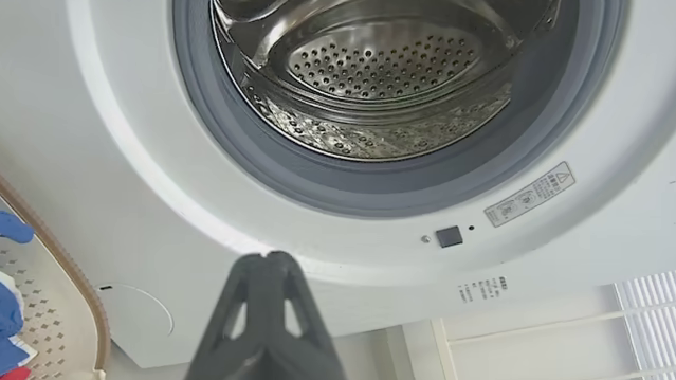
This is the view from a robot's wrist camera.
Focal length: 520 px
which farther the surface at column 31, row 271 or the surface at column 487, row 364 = surface at column 487, row 364
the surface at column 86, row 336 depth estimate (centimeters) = 48.9
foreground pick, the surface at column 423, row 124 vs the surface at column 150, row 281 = surface at column 423, row 124
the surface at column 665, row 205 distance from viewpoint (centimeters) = 47.2
